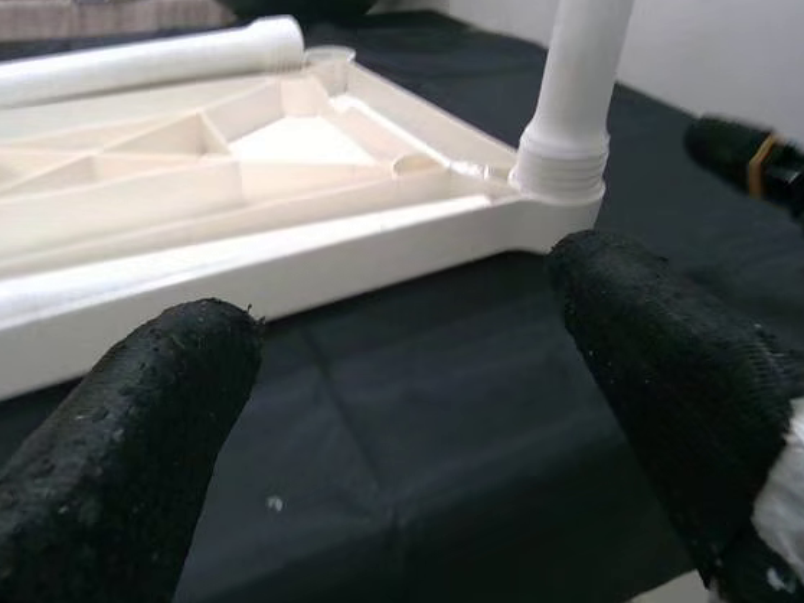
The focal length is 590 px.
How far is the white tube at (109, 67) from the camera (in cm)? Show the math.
True size ~ 3.1 cm
Edge pixels: (107, 48), (112, 89)
Apparent size = sqrt((112 - 107)**2 + (89 - 48)**2) = 41 px
Distance = focal length * true size / apparent size = 590 * 3.1 / 41 = 44.6 cm
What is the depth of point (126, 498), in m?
0.061
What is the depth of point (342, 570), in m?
0.179
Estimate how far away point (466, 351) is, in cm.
24.4
